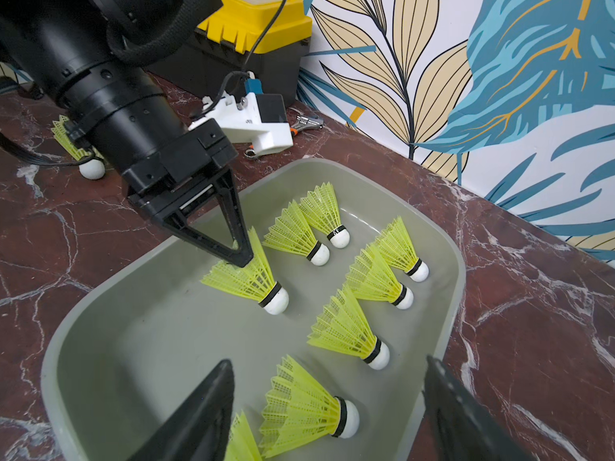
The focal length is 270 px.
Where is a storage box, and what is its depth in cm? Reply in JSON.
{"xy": [151, 347], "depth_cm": 24.8}
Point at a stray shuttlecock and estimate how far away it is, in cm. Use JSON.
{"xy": [91, 166], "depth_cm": 35.1}
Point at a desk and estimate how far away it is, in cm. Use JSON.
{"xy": [16, 240], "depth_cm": 29.2}
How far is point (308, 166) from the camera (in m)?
0.379
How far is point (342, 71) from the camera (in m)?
0.565
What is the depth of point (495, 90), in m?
0.450
